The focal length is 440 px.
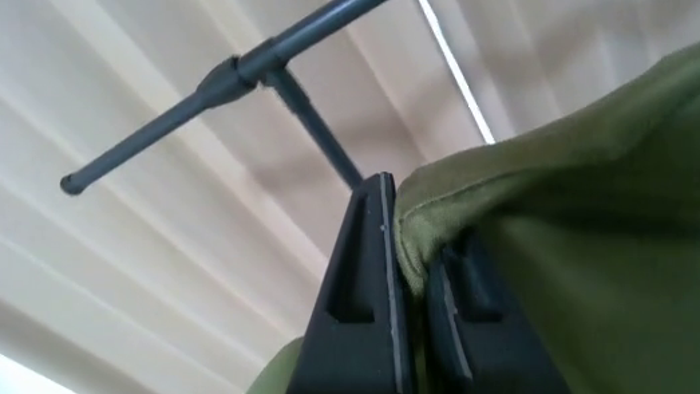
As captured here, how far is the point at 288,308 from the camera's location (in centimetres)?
90.5

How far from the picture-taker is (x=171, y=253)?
2.698ft

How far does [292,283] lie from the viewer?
0.851 metres

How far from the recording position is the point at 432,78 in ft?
1.866

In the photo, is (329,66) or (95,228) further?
(95,228)

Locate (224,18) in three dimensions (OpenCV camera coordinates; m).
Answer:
(-0.149, -0.214, 0.533)

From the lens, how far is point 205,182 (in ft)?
2.322

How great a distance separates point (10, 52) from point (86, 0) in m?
0.151

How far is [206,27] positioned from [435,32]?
0.277m

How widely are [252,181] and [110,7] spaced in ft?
0.951

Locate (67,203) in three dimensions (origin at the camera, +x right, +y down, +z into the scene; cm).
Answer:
(-48.2, 1.0, 76.5)

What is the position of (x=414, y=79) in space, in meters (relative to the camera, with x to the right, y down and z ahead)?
(0.085, -0.153, 0.570)

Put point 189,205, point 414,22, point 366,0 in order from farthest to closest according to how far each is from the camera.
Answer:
point 189,205
point 414,22
point 366,0

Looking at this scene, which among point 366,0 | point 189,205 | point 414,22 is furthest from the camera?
point 189,205

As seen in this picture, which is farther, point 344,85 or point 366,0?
point 344,85

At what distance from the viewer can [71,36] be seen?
22.37 inches

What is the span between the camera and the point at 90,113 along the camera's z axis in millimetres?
645

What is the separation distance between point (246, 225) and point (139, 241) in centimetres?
21.5

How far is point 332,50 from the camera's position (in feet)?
1.831

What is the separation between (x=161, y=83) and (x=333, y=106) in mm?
233

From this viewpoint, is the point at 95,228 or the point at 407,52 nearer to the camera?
the point at 407,52

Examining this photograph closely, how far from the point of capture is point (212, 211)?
0.746 m

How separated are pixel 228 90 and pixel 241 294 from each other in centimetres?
58.2
